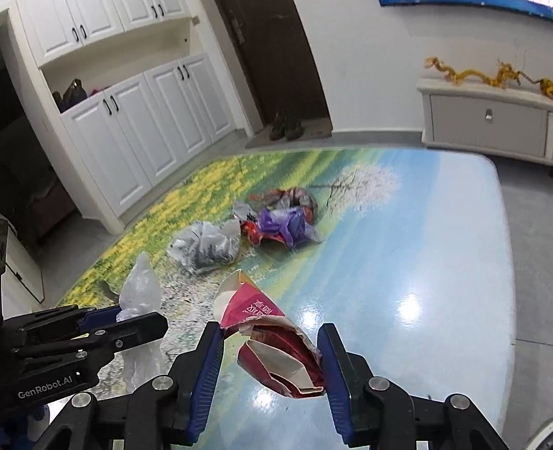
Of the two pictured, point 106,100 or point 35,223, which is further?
point 35,223

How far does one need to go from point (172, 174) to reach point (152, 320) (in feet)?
6.925

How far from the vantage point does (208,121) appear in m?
2.314

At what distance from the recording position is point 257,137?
2408mm

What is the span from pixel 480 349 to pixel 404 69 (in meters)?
1.499

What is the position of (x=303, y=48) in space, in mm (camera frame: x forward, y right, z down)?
(1947, 221, -1452)

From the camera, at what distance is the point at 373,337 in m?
0.177

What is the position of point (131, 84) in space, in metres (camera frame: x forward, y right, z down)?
(1.639, -1.021, -1.048)

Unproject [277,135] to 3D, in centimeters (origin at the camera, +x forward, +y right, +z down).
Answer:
(214.0, 0.9, -71.0)

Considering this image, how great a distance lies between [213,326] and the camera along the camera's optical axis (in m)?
0.105

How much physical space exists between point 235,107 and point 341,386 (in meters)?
2.667

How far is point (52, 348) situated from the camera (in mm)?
102

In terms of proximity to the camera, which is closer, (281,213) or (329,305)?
(329,305)

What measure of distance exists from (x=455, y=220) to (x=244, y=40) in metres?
2.577

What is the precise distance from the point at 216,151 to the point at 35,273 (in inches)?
75.77

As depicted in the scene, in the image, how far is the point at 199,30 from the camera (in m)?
2.018

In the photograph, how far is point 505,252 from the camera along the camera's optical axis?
0.619 feet

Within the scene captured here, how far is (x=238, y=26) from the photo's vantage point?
206.6 cm

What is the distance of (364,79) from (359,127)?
1.045ft

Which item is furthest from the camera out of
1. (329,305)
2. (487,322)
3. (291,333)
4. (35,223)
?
(35,223)

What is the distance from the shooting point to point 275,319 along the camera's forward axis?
0.112m

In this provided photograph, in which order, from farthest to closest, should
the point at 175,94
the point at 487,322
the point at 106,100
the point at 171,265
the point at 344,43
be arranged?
the point at 175,94
the point at 106,100
the point at 344,43
the point at 171,265
the point at 487,322

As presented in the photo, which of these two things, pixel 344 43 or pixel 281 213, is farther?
pixel 344 43
